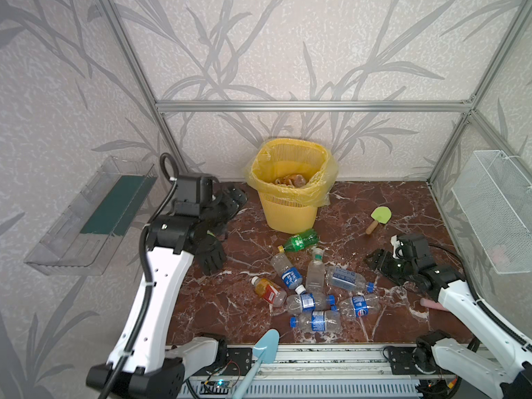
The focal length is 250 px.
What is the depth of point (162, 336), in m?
0.41
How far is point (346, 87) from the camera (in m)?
0.94
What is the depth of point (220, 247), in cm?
100.0
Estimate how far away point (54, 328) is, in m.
0.60
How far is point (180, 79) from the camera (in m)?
0.91
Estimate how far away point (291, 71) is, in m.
0.90
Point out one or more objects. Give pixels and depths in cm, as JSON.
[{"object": "green plastic soda bottle", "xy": [310, 237], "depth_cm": 97.6}, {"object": "green trowel wooden handle", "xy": [383, 214], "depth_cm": 110.7}, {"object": "aluminium frame rail", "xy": [162, 106], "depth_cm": 96.1}]
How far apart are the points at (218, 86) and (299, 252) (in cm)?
68.3
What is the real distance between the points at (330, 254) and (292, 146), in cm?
44.3
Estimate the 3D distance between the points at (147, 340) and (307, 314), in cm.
50.9
